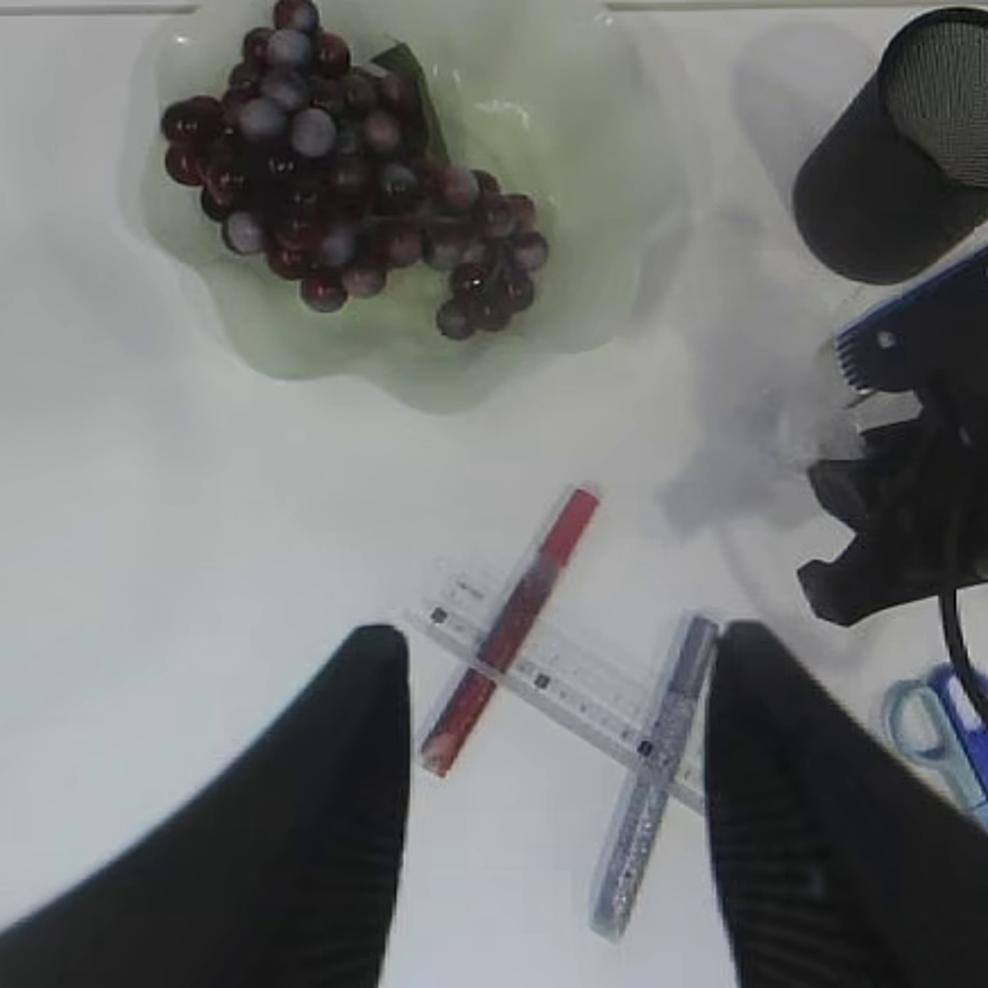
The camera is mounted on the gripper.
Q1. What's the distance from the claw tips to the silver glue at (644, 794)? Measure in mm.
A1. Close to 362 mm.

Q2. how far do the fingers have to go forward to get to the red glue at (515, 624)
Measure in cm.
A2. Approx. 30 cm.

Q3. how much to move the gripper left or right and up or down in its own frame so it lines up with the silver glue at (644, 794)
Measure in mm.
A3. It's 39 mm right and 239 mm down.

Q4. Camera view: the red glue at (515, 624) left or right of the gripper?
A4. My answer: left.

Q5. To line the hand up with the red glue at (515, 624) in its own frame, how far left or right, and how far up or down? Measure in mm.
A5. Move 15 mm left and 179 mm down.

